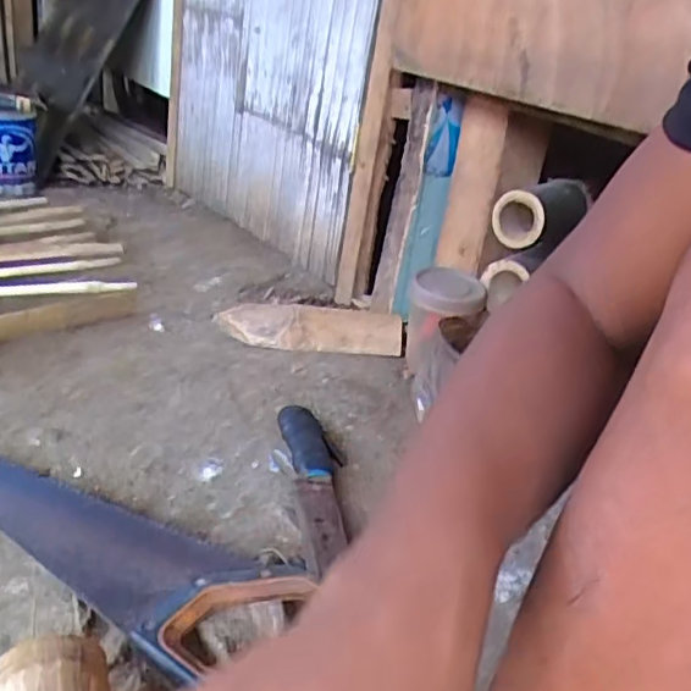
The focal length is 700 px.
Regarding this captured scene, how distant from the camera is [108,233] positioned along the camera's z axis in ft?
4.812

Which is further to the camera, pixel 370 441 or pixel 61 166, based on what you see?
pixel 61 166

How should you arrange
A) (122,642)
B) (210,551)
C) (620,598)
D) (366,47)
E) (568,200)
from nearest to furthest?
(620,598) → (122,642) → (210,551) → (568,200) → (366,47)

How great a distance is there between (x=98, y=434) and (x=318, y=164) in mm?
683

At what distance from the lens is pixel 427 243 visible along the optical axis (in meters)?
1.138

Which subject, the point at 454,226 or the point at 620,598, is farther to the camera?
the point at 454,226

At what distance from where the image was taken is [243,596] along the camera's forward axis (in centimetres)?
58.9

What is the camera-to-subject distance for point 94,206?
1.583 m

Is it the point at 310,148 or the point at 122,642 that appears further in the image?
the point at 310,148

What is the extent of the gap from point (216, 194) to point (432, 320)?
0.797m

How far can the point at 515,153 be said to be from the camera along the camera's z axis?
1.038 meters

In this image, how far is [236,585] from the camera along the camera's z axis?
23.17 inches

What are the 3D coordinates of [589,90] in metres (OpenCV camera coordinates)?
(0.264, -0.276, 0.757)

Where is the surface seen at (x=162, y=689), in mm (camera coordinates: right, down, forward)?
(-138, 260, 527)

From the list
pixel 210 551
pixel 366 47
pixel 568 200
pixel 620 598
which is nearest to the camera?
pixel 620 598

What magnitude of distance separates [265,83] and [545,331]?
4.125 feet

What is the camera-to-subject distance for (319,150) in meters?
1.271

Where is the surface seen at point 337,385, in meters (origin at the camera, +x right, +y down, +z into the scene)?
(-0.011, 0.056, 0.992)

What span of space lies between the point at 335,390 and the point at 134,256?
572 mm

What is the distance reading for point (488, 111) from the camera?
98.2cm

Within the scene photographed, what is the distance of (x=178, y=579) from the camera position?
23.87 inches

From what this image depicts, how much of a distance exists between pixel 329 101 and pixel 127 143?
97.6 centimetres

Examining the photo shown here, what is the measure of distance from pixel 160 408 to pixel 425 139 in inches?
22.22
